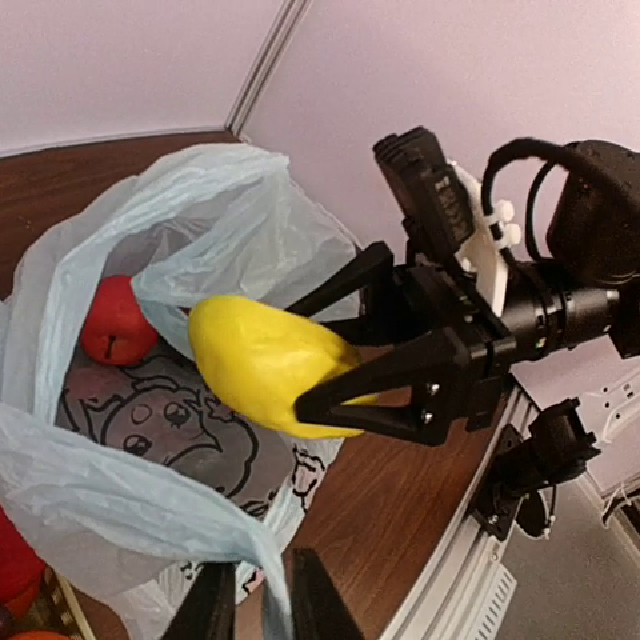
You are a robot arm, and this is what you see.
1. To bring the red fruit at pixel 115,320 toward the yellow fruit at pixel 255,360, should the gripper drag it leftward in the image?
No
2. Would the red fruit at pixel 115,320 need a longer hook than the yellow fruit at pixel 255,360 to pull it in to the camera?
Yes
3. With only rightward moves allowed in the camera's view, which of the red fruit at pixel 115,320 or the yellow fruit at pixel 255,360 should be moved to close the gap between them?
The red fruit
